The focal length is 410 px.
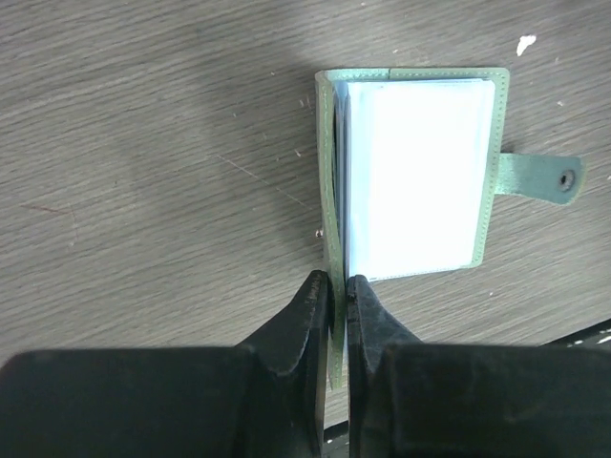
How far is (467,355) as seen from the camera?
0.107 ft

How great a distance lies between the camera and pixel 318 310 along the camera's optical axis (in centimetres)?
10.4

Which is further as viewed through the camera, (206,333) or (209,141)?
(206,333)

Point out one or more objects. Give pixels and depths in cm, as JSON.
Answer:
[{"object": "pockets", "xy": [414, 172], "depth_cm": 18.6}]

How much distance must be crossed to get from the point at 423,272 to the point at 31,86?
187 mm

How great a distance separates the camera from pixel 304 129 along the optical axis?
0.600 feet

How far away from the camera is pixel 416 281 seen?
0.735 feet

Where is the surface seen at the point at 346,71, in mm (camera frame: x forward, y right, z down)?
(174, 18, -67)

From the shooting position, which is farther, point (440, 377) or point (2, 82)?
point (2, 82)

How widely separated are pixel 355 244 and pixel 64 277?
13.4cm

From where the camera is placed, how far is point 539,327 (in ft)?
0.830

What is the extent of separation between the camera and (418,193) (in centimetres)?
19.0

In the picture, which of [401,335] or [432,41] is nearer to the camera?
[401,335]

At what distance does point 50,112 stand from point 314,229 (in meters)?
0.119

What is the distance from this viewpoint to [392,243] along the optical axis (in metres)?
0.199

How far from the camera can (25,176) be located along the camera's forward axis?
0.581ft

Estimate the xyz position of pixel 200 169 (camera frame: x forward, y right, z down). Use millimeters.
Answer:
(184, -45, -26)

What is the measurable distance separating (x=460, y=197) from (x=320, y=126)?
7.7 centimetres
